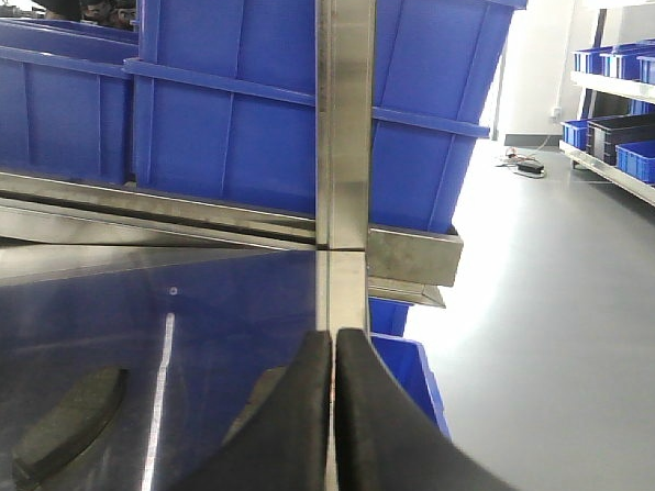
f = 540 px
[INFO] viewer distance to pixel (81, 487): 32.1 centimetres
